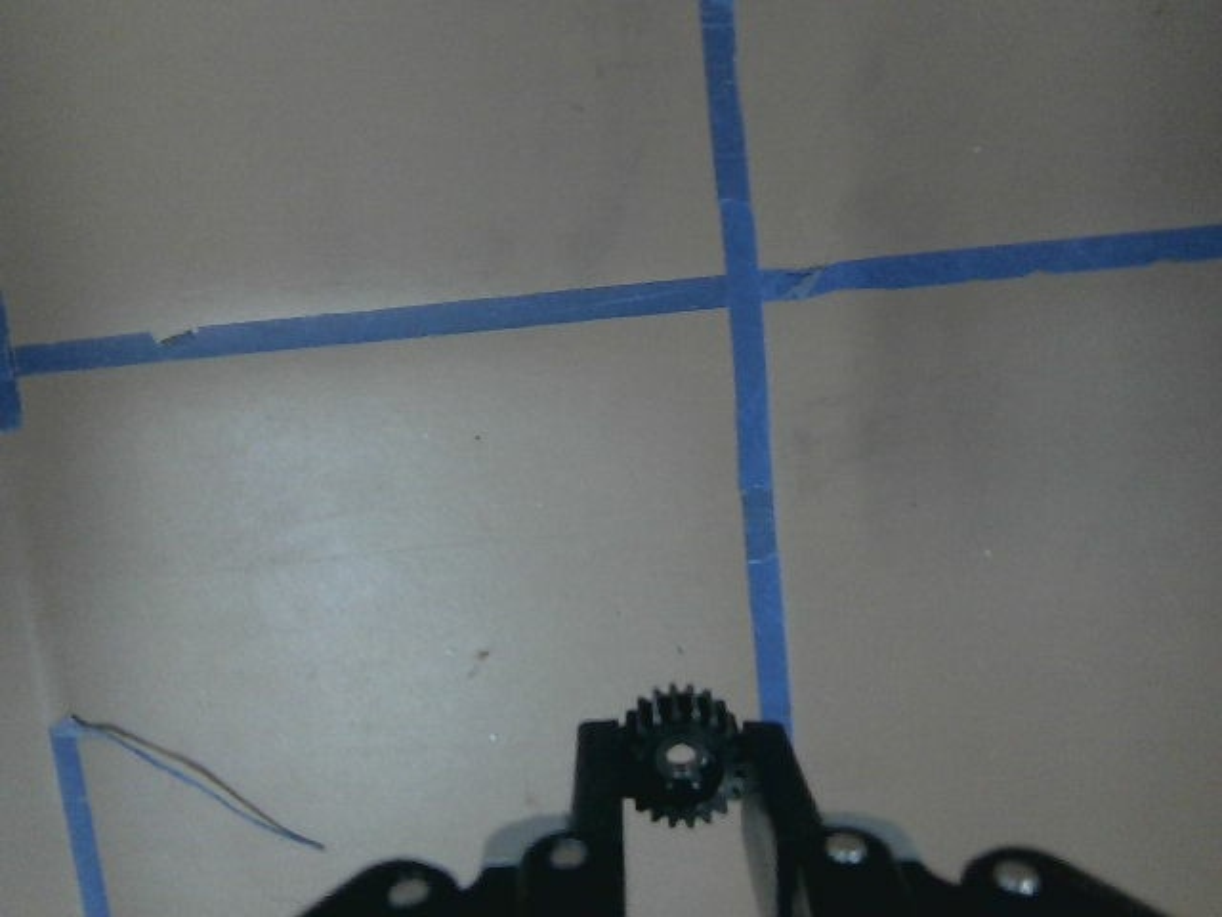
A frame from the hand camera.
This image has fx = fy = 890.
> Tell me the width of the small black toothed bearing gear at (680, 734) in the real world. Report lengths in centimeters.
I'd say 1.8cm.
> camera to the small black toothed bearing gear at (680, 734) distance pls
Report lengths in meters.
It's about 0.149m away.
